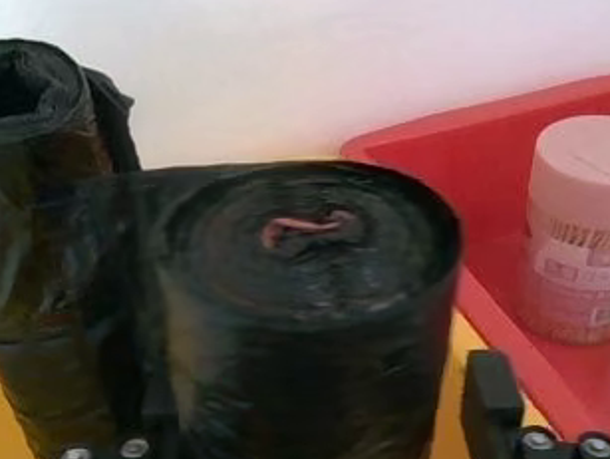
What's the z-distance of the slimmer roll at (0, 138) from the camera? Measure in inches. 6.4in
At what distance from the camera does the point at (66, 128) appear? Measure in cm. 16.8cm
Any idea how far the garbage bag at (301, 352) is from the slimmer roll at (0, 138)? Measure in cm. 8.7cm
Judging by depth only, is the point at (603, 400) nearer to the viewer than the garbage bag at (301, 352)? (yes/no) No
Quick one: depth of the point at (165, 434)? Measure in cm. 15.4cm
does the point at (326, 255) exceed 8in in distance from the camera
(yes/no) No
